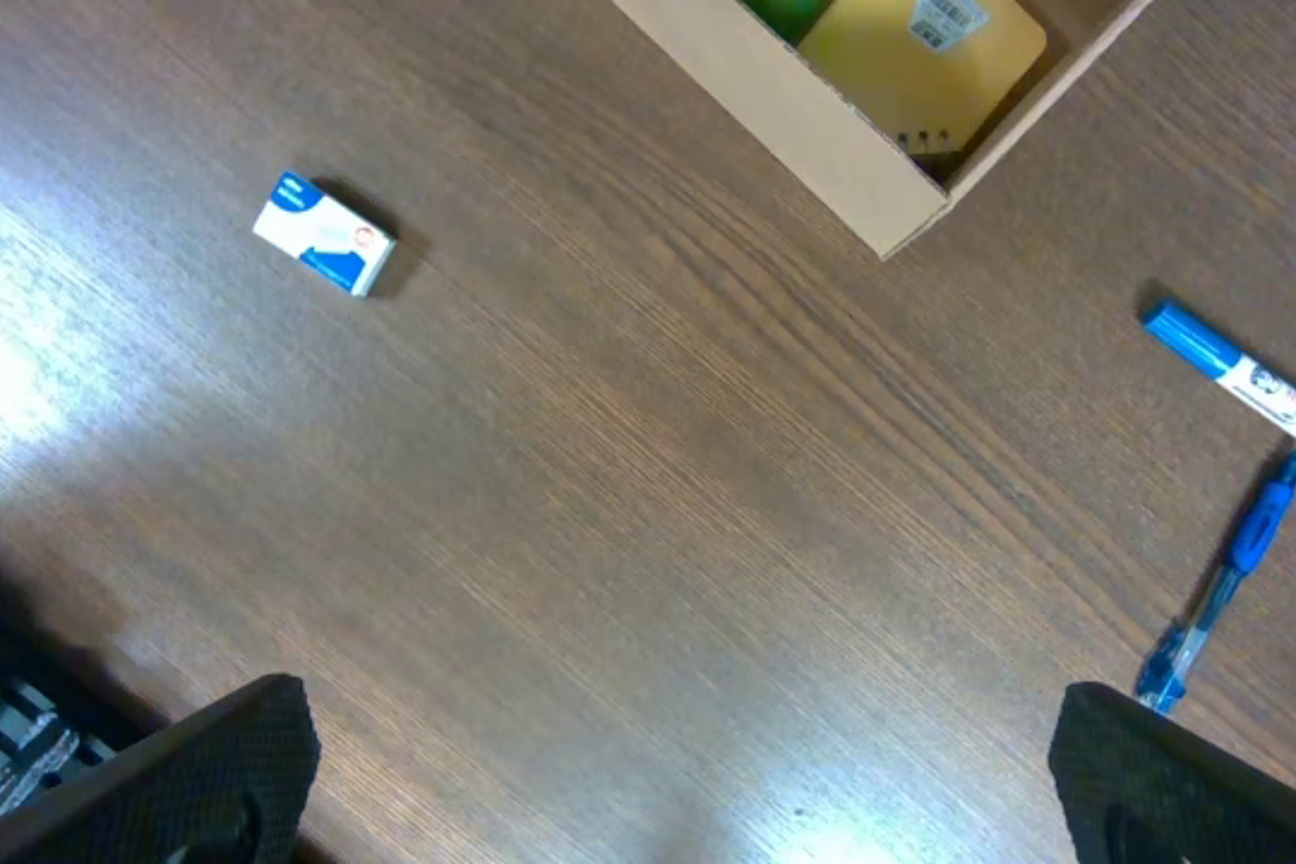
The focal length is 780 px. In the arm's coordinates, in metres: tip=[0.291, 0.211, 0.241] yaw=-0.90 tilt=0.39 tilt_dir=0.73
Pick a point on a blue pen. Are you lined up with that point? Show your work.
Blue pen: pixel (1165, 670)
Spot straight below the gripper: (702, 486)
Offset right in the image ~ 0.202 m
Offset up in the image ~ -0.079 m
Image right, in the arm's axes = (cos(yaw), sin(yaw)) = (cos(-0.90), sin(-0.90)) = (0.622, -0.783)
Image up, in the arm's axes = (-sin(yaw), cos(yaw)) = (0.783, 0.622)
Move = offset right * image right + offset up * image up = 0.202 * (0.622, -0.783) + (-0.079) * (0.783, 0.622) = (0.064, -0.207) m
Goal = tip + move = (0.291, 0.211) + (0.064, -0.207) = (0.355, 0.004) m
Length of the move = sqrt(0.064**2 + (-0.207)**2) = 0.217 m
Lined up (within 0.02 m)? 0.217 >= 0.02, so no
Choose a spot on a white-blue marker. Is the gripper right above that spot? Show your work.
White-blue marker: pixel (1213, 356)
Spot straight below the gripper: (702, 486)
Offset right in the image ~ 0.211 m
Offset up in the image ~ 0.057 m
Image right, in the arm's axes = (cos(yaw), sin(yaw)) = (cos(-0.90), sin(-0.90)) = (0.622, -0.783)
Image up, in the arm's axes = (-sin(yaw), cos(yaw)) = (0.783, 0.622)
Move = offset right * image right + offset up * image up = 0.211 * (0.622, -0.783) + 0.057 * (0.783, 0.622) = (0.176, -0.130) m
Goal = tip + move = (0.291, 0.211) + (0.176, -0.130) = (0.467, 0.081) m
Length of the move = sqrt(0.176**2 + (-0.130)**2) = 0.219 m
Lined up (within 0.02 m)? 0.219 >= 0.02, so no
